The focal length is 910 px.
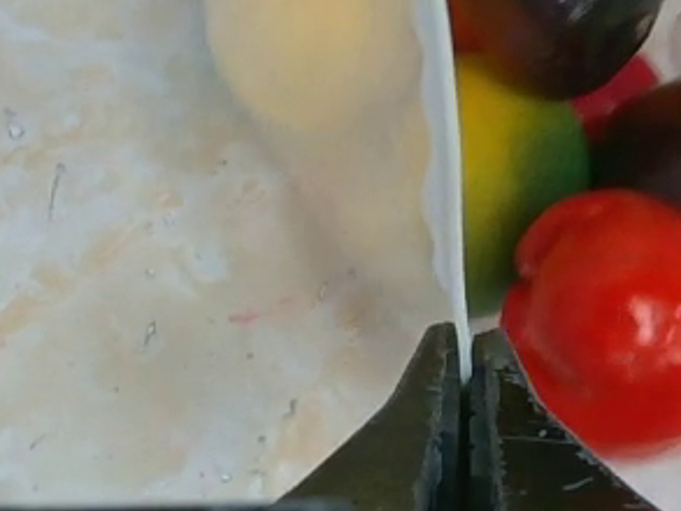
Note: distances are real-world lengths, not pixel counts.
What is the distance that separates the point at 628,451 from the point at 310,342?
0.153 metres

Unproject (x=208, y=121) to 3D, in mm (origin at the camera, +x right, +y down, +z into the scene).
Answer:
(-46, -48, 331)

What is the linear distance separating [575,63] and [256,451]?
170 mm

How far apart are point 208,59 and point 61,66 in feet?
0.161

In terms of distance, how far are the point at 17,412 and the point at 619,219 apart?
0.195 metres

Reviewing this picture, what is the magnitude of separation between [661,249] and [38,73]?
22.1 cm

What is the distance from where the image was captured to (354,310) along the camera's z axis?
331 millimetres

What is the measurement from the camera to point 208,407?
12.19 inches

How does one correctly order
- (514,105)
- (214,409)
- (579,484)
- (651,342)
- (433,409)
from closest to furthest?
(579,484) → (433,409) → (651,342) → (514,105) → (214,409)

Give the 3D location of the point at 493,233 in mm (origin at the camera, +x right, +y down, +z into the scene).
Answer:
(38, -5, 222)

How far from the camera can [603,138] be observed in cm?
23.3

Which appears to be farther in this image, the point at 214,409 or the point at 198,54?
the point at 198,54

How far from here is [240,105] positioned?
1.100 feet

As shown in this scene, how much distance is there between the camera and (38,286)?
0.994 ft

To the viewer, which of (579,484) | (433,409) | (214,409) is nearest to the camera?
(579,484)

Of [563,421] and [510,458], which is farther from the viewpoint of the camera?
[563,421]

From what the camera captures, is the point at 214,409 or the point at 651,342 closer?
the point at 651,342

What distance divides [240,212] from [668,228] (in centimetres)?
17.2

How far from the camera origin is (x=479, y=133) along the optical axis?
0.723 feet

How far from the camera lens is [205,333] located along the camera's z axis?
1.032 feet

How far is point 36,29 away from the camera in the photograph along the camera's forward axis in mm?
320

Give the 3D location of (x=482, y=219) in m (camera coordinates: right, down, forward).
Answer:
(0.035, -0.009, 0.222)

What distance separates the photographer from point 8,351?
0.297 m
